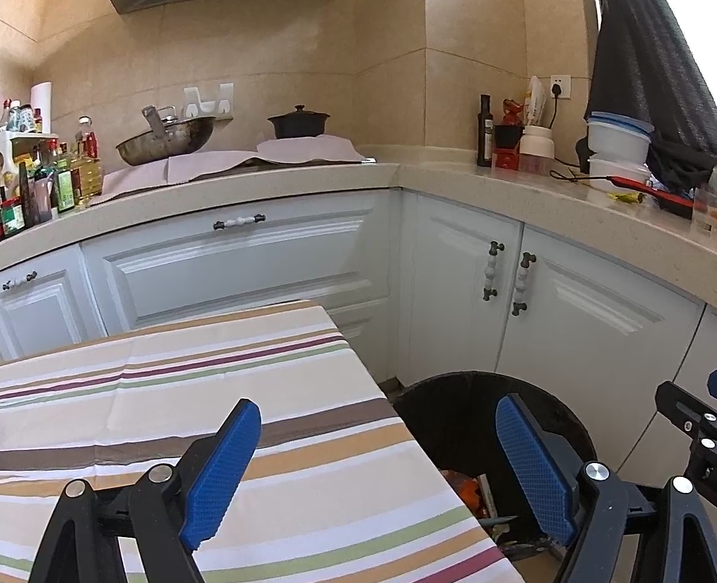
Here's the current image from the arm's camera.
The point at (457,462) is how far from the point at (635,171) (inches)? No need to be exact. ~29 in
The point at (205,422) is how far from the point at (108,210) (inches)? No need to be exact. ~22 in
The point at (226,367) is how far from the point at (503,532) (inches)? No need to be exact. ~17 in
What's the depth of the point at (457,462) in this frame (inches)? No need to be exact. 18 in from the camera.
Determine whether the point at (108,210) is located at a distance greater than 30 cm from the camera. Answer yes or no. yes
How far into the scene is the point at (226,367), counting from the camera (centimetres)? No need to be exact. It's 37 cm away.
